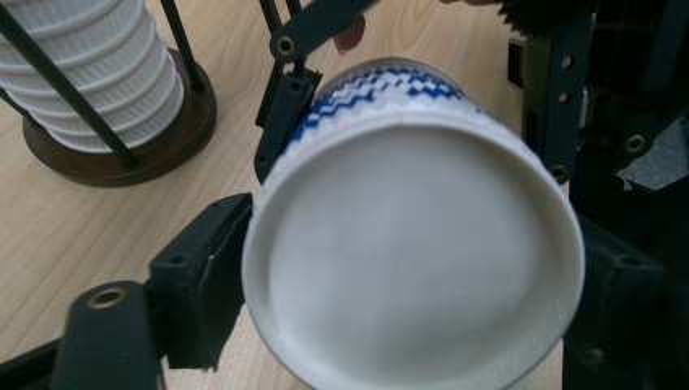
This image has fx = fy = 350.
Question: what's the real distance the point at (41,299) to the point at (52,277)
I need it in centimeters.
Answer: 1.1 centimeters

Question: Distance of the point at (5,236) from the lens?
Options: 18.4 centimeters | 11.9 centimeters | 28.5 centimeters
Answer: 18.4 centimeters

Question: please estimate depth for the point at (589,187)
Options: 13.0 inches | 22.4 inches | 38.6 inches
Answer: 13.0 inches

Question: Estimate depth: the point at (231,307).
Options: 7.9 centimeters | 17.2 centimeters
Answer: 7.9 centimeters

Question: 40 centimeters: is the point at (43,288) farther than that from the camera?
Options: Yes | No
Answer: No

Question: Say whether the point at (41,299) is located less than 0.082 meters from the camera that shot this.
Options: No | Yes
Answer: No

